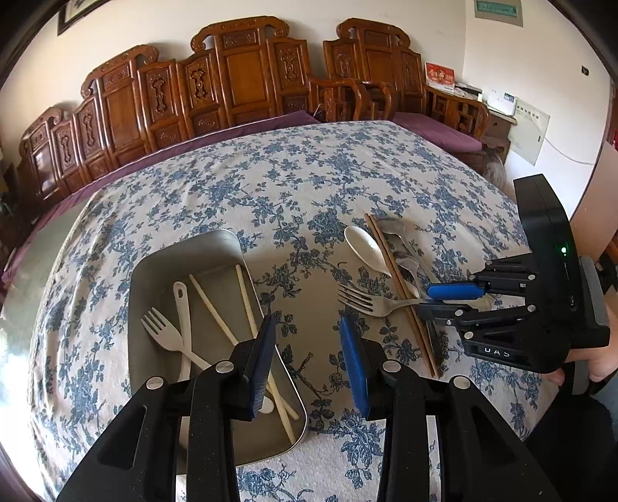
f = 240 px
distance between point (429,173) and the white fork near (158,328): 52 cm
depth reading for the white spoon near (182,305): 22 cm
shallower of the grey tray near (133,278) and point (457,148): The grey tray near (133,278)
the white fork near (158,328) depth: 20 cm
extra camera distance point (429,173) compared to point (364,281): 17 cm
Euclidean the white spoon near (182,305)–the grey tray near (133,278): 6 cm
